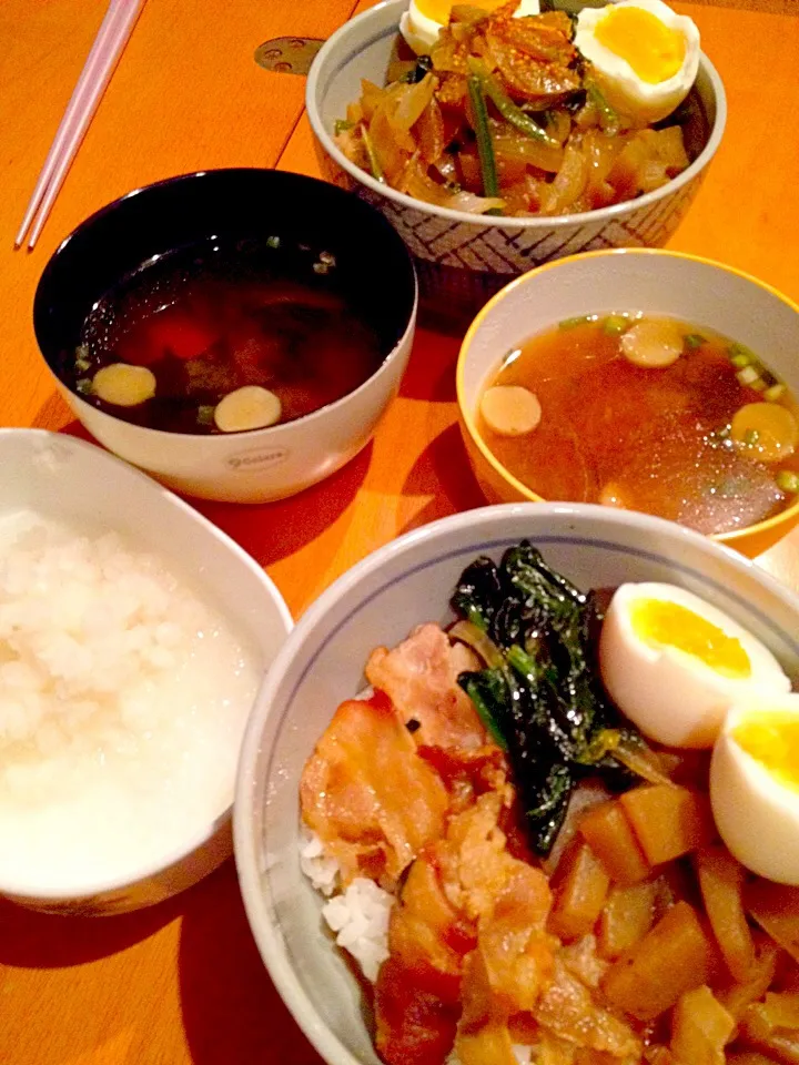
A grasp on the green vegetable in donburi at pixel (540,682) requires a jaw opening of about 0.034 m.
The true width of the bowl rim at pixel (240,433) is 0.111 m.
The z-distance from the camera to the bowl rim at pixel (240,433) is 0.354 m.
